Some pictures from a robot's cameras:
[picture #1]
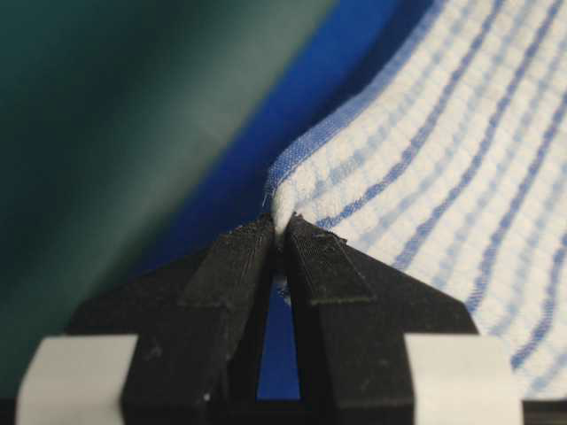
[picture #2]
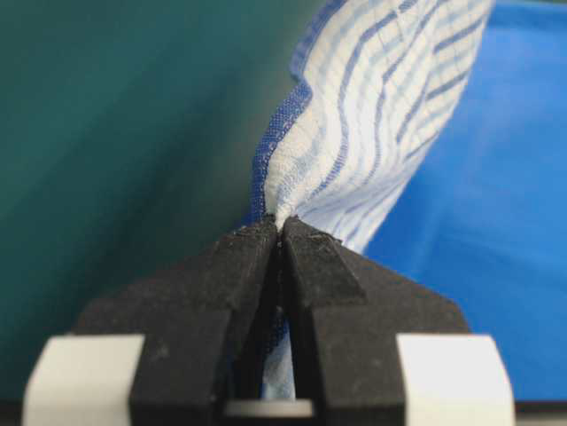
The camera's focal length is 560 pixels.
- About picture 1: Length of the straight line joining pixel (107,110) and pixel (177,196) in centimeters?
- approximately 5 centimeters
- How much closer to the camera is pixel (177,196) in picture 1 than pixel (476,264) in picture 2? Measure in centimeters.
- 14 centimeters
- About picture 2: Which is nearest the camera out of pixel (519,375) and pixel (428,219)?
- pixel (519,375)
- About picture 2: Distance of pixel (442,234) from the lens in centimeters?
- approximately 40 centimeters
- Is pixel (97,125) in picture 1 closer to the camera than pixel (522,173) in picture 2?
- yes
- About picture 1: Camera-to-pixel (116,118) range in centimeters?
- approximately 24 centimeters
